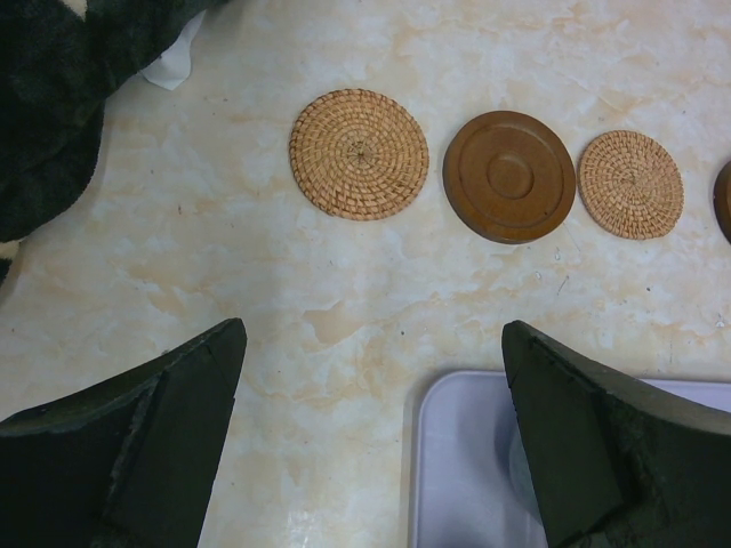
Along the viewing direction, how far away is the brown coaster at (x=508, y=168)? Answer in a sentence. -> The estimated depth of the brown coaster at (x=508, y=168) from the camera is 35.5 cm.
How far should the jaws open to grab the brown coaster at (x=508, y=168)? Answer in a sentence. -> The estimated width of the brown coaster at (x=508, y=168) is 10.6 cm.
